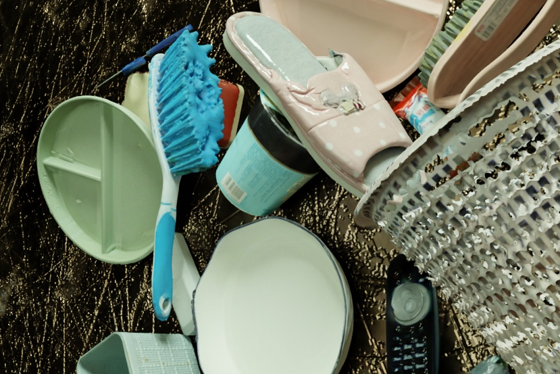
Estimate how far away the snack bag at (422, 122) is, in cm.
58.7
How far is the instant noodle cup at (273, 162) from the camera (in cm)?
66.4
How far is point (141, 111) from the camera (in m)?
0.760
